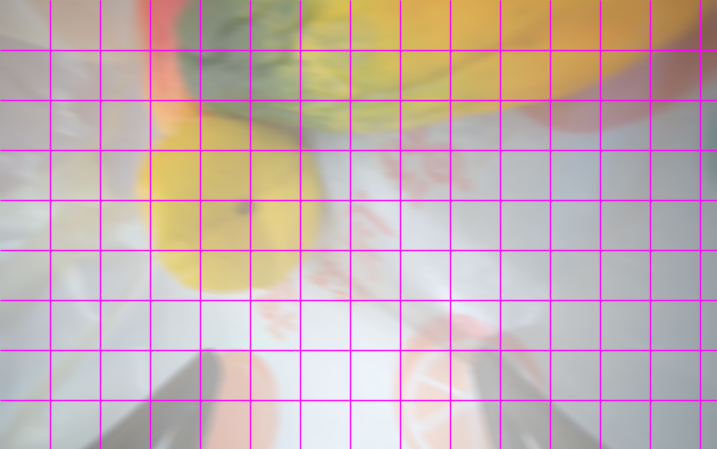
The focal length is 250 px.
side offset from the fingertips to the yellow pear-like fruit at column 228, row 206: 1.8 inches left
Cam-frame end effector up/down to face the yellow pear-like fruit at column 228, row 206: Up
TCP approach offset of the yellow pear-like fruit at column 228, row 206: 1.1 inches
